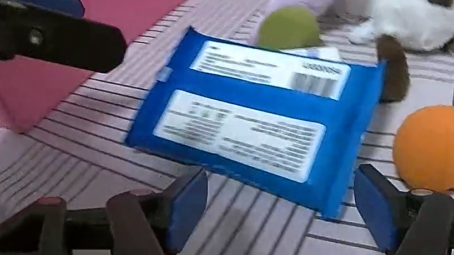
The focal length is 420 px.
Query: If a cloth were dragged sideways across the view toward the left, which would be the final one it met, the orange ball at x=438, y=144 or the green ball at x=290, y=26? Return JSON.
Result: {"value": "the green ball"}
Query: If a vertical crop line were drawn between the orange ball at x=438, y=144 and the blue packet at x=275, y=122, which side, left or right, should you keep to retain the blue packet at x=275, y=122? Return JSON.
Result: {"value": "left"}
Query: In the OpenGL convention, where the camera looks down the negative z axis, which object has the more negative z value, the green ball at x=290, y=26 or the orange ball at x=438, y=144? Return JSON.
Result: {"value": "the green ball"}
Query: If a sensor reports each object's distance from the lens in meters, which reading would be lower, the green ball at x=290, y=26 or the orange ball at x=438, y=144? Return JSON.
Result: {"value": "the orange ball"}
